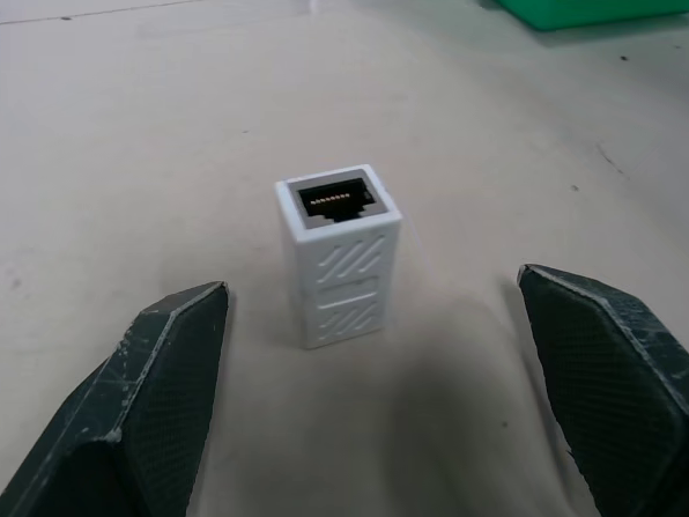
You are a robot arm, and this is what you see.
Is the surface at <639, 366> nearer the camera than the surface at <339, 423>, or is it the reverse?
surface at <639, 366>

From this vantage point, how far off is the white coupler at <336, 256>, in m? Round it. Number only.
0.09

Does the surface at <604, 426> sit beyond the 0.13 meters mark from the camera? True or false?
False

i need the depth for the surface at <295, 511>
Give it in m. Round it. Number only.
0.08

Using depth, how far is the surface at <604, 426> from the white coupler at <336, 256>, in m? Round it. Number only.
0.05

